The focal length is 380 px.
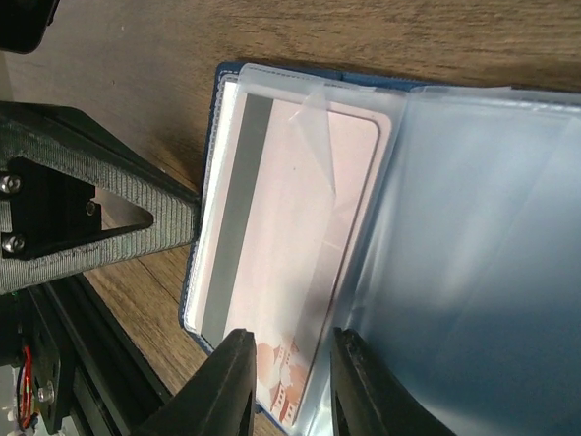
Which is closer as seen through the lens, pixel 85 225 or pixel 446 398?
pixel 446 398

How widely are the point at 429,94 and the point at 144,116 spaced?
0.15m

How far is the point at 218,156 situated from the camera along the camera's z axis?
12.8 cm

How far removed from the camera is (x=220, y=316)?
131 millimetres

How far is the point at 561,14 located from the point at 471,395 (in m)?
0.08

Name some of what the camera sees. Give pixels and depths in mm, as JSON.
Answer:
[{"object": "pale pink-white credit card", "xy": [300, 223], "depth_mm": 103}]

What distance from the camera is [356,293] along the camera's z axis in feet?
0.31

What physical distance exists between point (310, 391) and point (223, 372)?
1.57 inches

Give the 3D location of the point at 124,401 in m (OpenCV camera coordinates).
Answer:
(-0.090, 0.100, 0.208)

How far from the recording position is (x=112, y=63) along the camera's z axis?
0.21m

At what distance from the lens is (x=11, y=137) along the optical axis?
0.12 metres

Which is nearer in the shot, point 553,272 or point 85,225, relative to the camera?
point 553,272

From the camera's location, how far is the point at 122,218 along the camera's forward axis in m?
0.20

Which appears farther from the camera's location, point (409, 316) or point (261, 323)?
point (261, 323)

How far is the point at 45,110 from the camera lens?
138 millimetres

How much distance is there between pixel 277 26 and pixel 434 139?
0.07m

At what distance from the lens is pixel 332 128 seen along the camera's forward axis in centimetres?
9.4

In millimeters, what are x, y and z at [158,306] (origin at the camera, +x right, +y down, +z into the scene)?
(-61, 41, 178)
